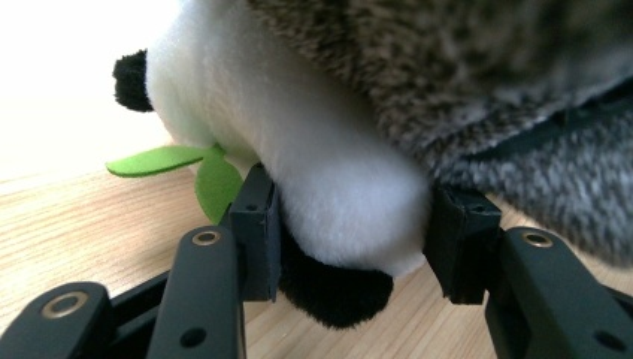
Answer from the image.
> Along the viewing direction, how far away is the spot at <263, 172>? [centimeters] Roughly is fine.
Approx. 9 centimetres
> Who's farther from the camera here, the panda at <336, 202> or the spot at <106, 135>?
The spot at <106, 135>
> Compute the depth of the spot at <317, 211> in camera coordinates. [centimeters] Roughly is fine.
Approx. 8 centimetres
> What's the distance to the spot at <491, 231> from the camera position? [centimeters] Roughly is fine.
Approx. 7 centimetres
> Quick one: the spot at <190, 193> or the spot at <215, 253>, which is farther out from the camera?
The spot at <190, 193>
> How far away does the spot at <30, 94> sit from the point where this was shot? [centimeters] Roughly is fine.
Approx. 16 centimetres
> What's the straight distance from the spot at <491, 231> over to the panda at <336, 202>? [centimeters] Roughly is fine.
Approx. 3 centimetres
